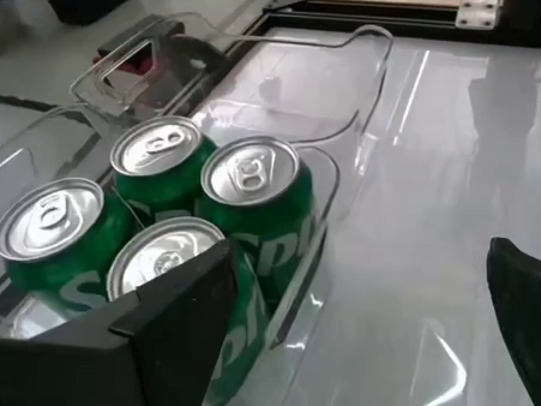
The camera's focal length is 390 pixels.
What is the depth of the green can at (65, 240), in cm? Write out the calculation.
Physical size: about 6.0 cm
Opposite edges: (33, 292), (100, 187)
Apparent size = sqrt((100 - 33)^2 + (292 - 187)^2) = 125 px
Depth = focal length * physical size / apparent size = 390 * 6.0 / 125 = 18.7 cm
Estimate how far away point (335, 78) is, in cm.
49.0
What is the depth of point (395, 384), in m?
0.248
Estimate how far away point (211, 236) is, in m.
0.181
